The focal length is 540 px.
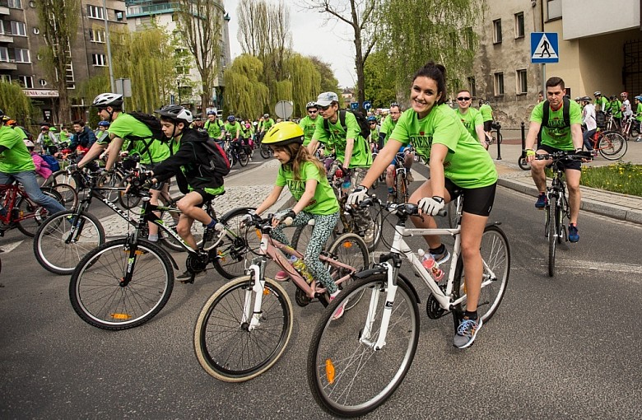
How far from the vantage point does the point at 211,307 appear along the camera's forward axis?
10.7ft

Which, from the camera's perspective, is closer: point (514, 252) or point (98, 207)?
point (514, 252)

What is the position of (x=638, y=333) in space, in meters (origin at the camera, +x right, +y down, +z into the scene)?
(2.28, 0.89, 3.89)

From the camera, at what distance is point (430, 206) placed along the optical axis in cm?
296

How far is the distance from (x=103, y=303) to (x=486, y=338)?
124 inches

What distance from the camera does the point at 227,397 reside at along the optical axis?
324cm

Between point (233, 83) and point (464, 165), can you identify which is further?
point (233, 83)

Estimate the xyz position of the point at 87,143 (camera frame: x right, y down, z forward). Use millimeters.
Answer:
(-7051, -2002, 16359)

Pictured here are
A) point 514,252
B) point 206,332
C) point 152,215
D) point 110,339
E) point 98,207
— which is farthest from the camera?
point 98,207

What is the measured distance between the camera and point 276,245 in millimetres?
3881

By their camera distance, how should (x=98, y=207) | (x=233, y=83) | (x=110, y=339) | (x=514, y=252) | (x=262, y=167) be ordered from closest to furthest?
(x=110, y=339) < (x=514, y=252) < (x=98, y=207) < (x=262, y=167) < (x=233, y=83)

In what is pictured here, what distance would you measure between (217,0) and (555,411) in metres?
46.1

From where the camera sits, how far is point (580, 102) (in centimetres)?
1675

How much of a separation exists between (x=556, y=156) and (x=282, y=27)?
5350cm

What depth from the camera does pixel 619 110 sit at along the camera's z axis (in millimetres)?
22094

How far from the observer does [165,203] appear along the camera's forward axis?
19.8 feet

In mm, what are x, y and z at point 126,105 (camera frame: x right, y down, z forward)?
(-13179, -7105, 36656)

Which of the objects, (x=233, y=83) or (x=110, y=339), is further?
(x=233, y=83)

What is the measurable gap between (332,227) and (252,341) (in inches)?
48.4

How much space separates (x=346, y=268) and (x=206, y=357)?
1.53 meters

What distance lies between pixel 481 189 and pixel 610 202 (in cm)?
585

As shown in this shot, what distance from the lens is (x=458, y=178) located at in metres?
3.77

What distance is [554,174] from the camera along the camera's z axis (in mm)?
5945
